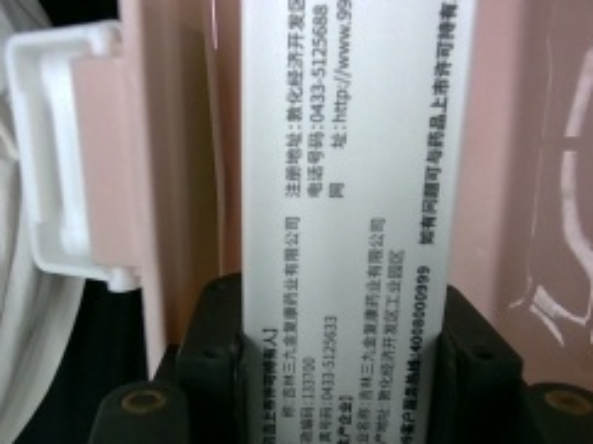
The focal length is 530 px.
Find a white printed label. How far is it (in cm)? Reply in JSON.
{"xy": [355, 57], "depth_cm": 5.8}
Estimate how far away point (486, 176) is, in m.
0.200
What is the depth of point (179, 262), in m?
0.085
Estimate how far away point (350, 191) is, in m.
0.063
